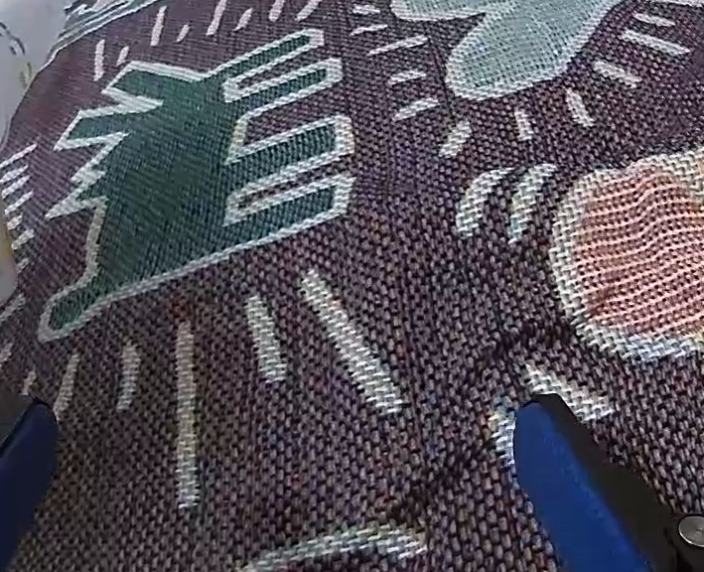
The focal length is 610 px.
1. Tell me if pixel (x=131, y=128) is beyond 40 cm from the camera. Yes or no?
no
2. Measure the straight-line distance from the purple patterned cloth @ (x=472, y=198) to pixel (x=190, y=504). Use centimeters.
about 11.5 cm
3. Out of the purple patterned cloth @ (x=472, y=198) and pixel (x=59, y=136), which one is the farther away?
pixel (x=59, y=136)
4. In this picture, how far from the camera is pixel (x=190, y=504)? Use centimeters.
about 15.3 cm
